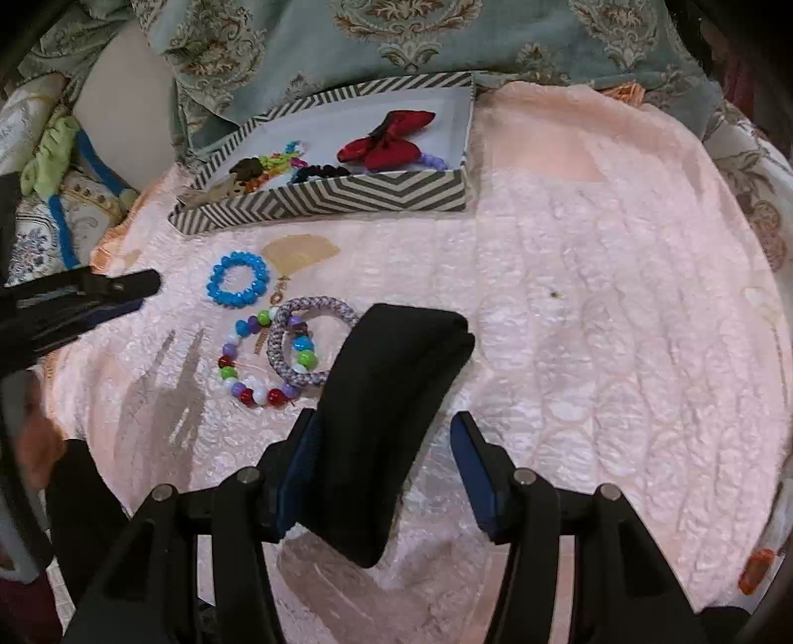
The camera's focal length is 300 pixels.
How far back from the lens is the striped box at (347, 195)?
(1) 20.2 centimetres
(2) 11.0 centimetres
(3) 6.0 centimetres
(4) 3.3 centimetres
(1)
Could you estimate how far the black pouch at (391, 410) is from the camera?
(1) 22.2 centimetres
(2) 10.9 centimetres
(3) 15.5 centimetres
(2)
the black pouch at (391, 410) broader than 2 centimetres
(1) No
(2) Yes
(2)
